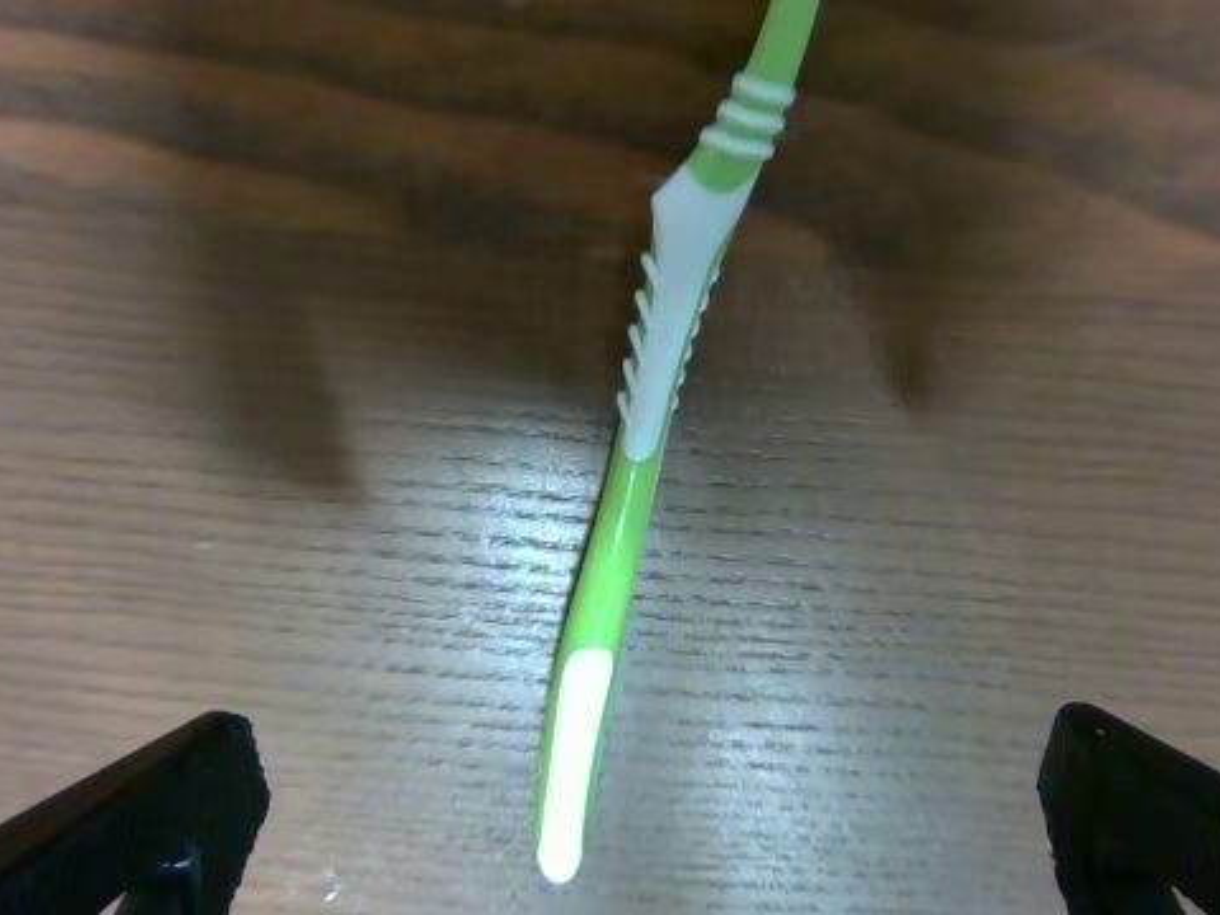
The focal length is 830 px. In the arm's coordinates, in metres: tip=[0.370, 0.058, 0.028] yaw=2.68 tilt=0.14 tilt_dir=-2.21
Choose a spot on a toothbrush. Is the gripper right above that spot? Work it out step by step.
Toothbrush: at (702, 199)
Where the gripper would land: (620, 613)
Error right in the picture ≈ 0.009 m
Error up in the picture ≈ 0.060 m
Picture right, in the arm's axes = (cos(yaw), sin(yaw)) = (cos(2.68), sin(2.68)) = (-0.895, 0.445)
Picture up, in the arm's axes = (-sin(yaw), cos(yaw)) = (-0.445, -0.895)
Move = error right × picture right + error up × picture up = 0.009 × (-0.895, 0.445) + 0.060 × (-0.445, -0.895) = (-0.035, -0.050) m
Target = tip + move = (0.370, 0.058) + (-0.035, -0.050) = (0.335, 0.008) m
Distance to move = √((-0.035)² + (-0.050)²) = 0.061 m
Lined up (within 0.02 m)? 0.061 ≥ 0.02, so no
